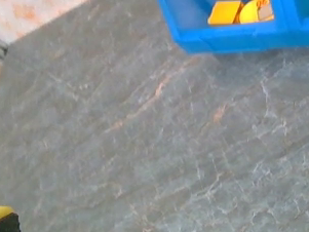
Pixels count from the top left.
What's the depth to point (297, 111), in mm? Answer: I'd estimate 394 mm.
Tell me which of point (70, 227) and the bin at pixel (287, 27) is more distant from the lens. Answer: Point (70, 227), it's more distant.
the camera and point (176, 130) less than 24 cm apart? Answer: No.
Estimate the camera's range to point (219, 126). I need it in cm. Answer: That's 45.2 cm.
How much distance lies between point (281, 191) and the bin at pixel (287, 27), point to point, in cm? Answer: Looks like 15.7 cm.
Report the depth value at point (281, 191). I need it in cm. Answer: About 37.2 cm.
